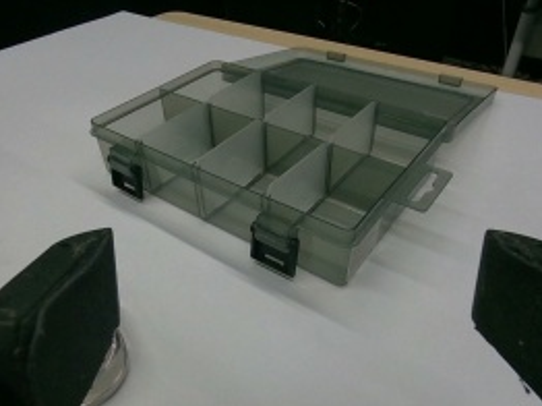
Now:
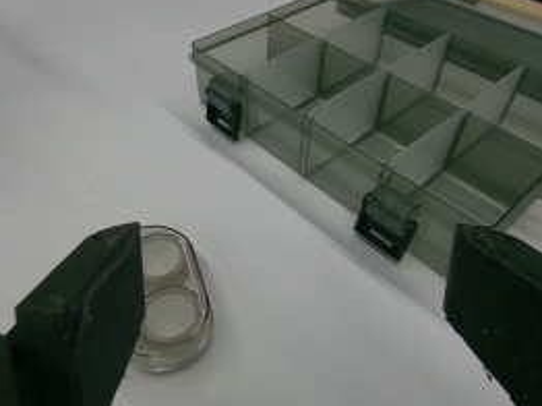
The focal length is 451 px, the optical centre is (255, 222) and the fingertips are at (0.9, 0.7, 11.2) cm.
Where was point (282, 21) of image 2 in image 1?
[172, 93]
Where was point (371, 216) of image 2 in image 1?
[260, 241]
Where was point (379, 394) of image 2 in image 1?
[284, 394]
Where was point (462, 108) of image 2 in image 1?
[325, 141]
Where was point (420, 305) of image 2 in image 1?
[318, 312]
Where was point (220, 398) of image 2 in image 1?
out of view
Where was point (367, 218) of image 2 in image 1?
[259, 244]
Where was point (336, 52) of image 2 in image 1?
[220, 112]
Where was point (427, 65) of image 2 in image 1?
[299, 112]
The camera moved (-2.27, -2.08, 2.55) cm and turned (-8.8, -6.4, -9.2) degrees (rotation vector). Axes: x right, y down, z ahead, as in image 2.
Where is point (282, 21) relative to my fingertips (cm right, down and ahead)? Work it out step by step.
Same point in image 1: (172, 93)
Lens distortion: small
Without the rotation = (172, 93) rotated by (8.8, 6.4, 9.2) degrees = (248, 8)
Disparity in x = 248 - 282 = -34 px
Pixels from centre = 248 - 255 = -7 px
Depth = (focal length * move right - pixels from centre * move ahead) / disparity = (451 * (-2.27) - (-7) * 2.55) / (-34) = (-1023.77 - (-17.85)) / (-34) = -1005.92 / (-34) = 29.6 cm
Right of the camera = (x - centre x) * depth / focal length = (282 - 255) * 29.6 / 451 = 1.8 cm
Down from the camera = (y - centre y) * depth / focal length = (21 - 222) * 29.6 / 451 = -13.2 cm
Offset = (right, down, depth) - fingertips = (1.8, -13.2, 29.6) - (0.9, 0.7, 11.2) = (0.9, -13.9, 18.4) cm
Between the fingers? no
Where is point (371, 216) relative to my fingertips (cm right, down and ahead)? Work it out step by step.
Same point in image 1: (260, 241)
Lens distortion: small
Without the rotation = (260, 241) rotated by (8.8, 6.4, 9.2) degrees = (313, 176)
Disparity in x = 313 - 371 = -58 px
Pixels from centre = 313 - 255 = 58 px
Depth = (focal length * move right - pixels from centre * move ahead) / disparity = (451 * (-2.27) - 58 * 2.55) / (-58) = (-1023.77 - 147.9) / (-58) = -1171.67 / (-58) = 20.2 cm
Right of the camera = (x - centre x) * depth / focal length = (371 - 255) * 20.2 / 451 = 5.2 cm
Down from the camera = (y - centre y) * depth / focal length = (216 - 222) * 20.2 / 451 = -0.3 cm
Offset = (right, down, depth) - fingertips = (5.2, -0.3, 20.2) - (0.9, 0.7, 11.2) = (4.3, -1.0, 9.0) cm
Between the fingers? no
